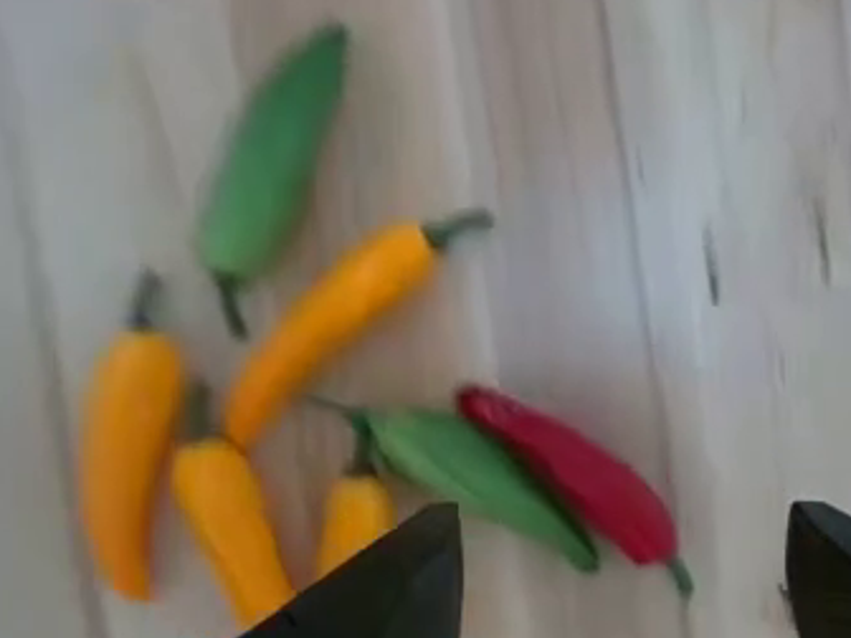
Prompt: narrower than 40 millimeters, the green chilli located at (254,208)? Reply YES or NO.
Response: YES

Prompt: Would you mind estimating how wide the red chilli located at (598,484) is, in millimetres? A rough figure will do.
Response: around 13 millimeters

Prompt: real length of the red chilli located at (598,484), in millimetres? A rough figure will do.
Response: around 55 millimeters

